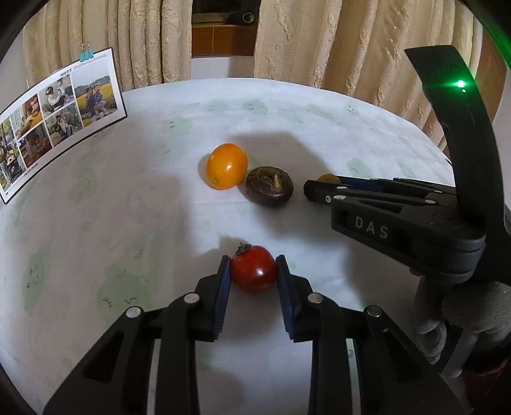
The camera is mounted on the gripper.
The desk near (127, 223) and the red fruit near (253, 273): distance? Answer in a sentence. Going straight from the desk to the red fruit covers 11.3 centimetres.
Is the red fruit's width under 4 centimetres? yes
Where along the depth axis is the red fruit, counting from the camera? Answer in a sentence. From the lens, the red fruit is about 10.6 centimetres away.
what depth is the desk at
Answer in a sentence. The camera sees the desk at a depth of 14.0 centimetres.
